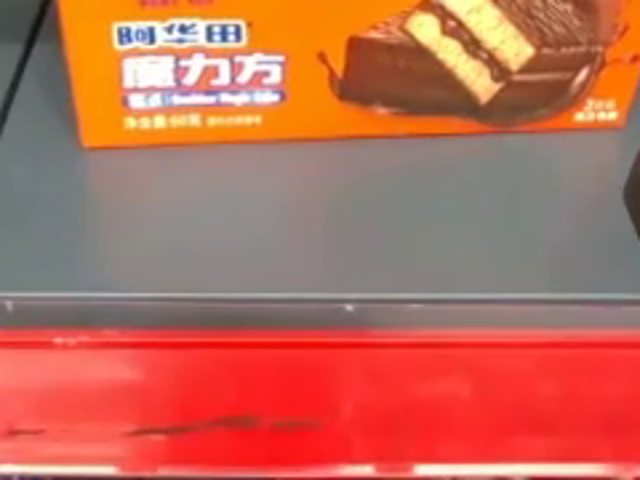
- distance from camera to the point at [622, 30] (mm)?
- I'd estimate 266 millimeters.
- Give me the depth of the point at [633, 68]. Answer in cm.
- The point at [633, 68] sits about 27.6 centimeters away.
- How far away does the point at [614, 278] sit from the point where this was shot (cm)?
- Roughly 24.1 centimeters from the viewpoint.
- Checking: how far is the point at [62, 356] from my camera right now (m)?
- Somewhere near 0.224 meters.
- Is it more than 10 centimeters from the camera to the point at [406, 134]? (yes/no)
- Yes
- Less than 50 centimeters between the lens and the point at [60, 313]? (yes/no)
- Yes
